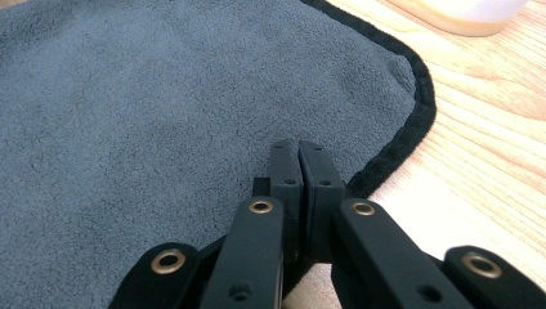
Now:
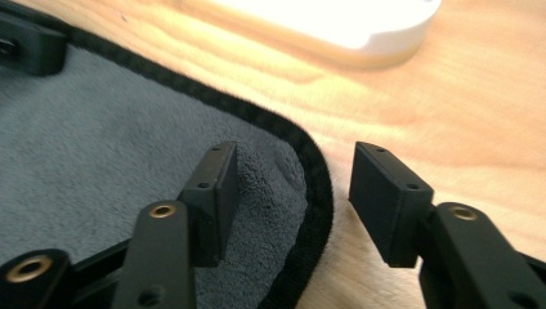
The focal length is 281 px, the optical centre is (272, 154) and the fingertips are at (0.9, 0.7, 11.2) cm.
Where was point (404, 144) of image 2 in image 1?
[485, 93]
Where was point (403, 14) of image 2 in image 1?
out of view
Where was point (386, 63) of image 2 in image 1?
[476, 31]
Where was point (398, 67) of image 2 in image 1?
[485, 37]
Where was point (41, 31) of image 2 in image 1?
out of view
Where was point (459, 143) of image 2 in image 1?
[532, 102]
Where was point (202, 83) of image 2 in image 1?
[330, 3]
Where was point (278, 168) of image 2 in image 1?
[391, 73]
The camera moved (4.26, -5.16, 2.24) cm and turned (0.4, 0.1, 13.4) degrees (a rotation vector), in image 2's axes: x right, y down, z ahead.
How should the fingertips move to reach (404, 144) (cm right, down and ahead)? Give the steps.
Match in image 1: (485, 93)
Lens distortion: small
With the camera's turn undone = (485, 93) rotated by (-0.4, -0.1, -13.4) degrees = (464, 48)
Parallax in y = 48 - 144 = -96 px
Pixels from centre = 48 - 154 = -106 px
Depth = (focal length * move down - pixels from centre * move ahead) / parallax = (281 * (-5.16) - (-106) * 2.24) / (-96) = (-1449.96 - (-237.44)) / (-96) = -1212.52 / (-96) = 12.6 cm
Right of the camera = (x - centre x) * depth / focal length = (404 - 272) * 12.6 / 281 = 5.9 cm
Down from the camera = (y - centre y) * depth / focal length = (144 - 154) * 12.6 / 281 = -0.4 cm
Offset = (right, down, depth) - fingertips = (5.9, -0.4, 12.6) - (0.9, 0.7, 11.2) = (5.0, -1.1, 1.4) cm
If I closed now, would that point be between the fingertips? no
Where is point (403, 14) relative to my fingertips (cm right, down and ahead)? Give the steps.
Match in image 1: out of view, so can't triangulate
Estimated depth: about 13.3 cm
Right of the camera = (x - centre x) * depth / focal length = (403 - 272) * 13.3 / 281 = 6.2 cm
Down from the camera = (y - centre y) * depth / focal length = (14 - 154) * 13.3 / 281 = -6.6 cm
Offset = (right, down, depth) - fingertips = (6.2, -6.6, 13.3) - (0.9, 0.7, 11.2) = (5.3, -7.3, 2.1) cm
If I closed now, would that point be between the fingertips? no
